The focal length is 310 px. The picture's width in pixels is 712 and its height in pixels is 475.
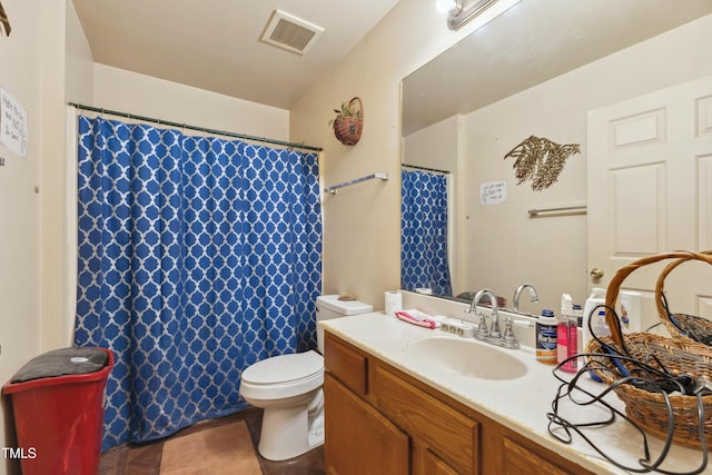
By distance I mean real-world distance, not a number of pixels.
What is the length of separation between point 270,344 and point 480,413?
172cm

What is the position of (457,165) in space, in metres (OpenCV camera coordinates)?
(0.46, -0.33, 1.42)

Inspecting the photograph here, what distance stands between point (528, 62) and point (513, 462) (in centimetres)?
127

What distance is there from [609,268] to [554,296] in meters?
0.19

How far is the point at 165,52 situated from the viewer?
205 cm

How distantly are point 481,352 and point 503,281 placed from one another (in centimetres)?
30

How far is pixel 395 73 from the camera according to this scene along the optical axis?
1682mm

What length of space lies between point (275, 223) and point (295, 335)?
0.82 metres

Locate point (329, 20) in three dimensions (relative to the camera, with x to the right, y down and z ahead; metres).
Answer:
(-0.15, -1.23, 1.77)

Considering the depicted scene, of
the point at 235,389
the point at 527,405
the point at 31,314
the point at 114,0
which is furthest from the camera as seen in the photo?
the point at 235,389

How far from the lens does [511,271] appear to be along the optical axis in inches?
47.7

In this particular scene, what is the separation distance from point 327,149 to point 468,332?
5.33 ft

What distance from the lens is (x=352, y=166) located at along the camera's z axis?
2020 millimetres

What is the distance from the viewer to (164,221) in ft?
6.00

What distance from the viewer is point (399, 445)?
96cm

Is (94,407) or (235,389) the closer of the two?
(94,407)

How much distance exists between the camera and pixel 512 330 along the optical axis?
1131mm

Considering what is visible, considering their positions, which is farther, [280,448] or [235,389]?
[235,389]

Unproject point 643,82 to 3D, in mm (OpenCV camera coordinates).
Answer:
(800, -430, 867)

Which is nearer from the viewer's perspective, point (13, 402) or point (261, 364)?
point (13, 402)

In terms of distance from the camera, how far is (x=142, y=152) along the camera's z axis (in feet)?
5.81

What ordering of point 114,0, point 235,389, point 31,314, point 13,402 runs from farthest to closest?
1. point 235,389
2. point 114,0
3. point 31,314
4. point 13,402

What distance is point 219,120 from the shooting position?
2592mm
